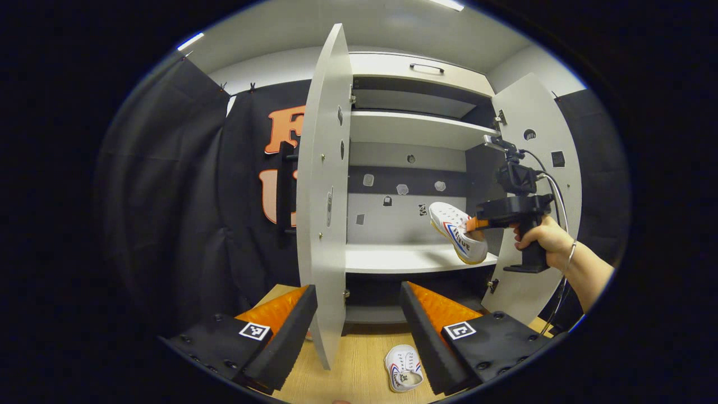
How far is the surface at 367,325 from where the picture was taken?
(A) 511 millimetres (B) 749 millimetres
A

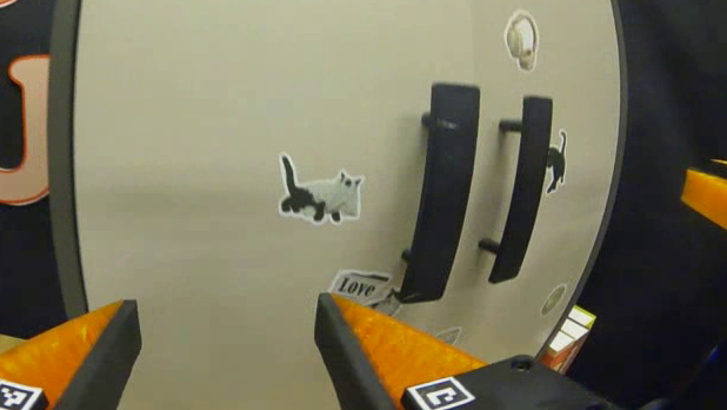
How far is the shoe cabinet located at 228,55 from where the picture was taken?
(A) 140 millimetres (B) 202 millimetres
B

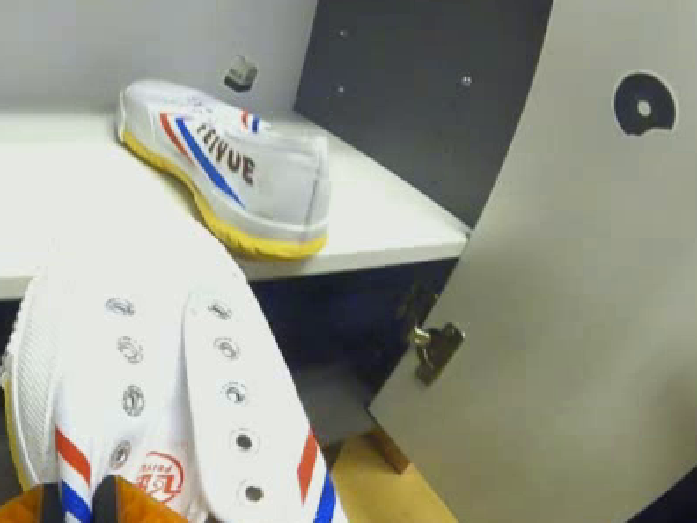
How far is the surface at 435,147 from where the picture was taken?
(A) 509 millimetres (B) 1170 millimetres (C) 772 millimetres (D) 336 millimetres
A

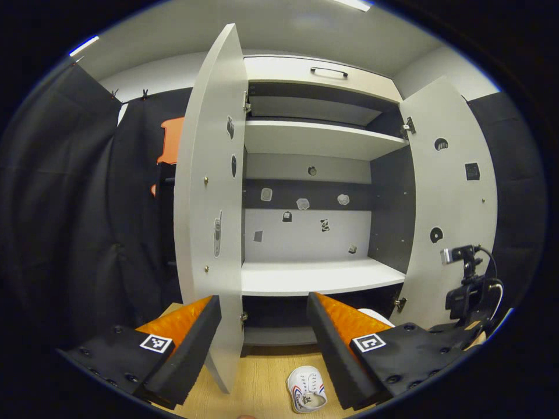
How far is the surface at 227,189 from where the picture was taken?
(A) 238 millimetres (B) 410 millimetres (C) 707 millimetres (D) 1220 millimetres
A

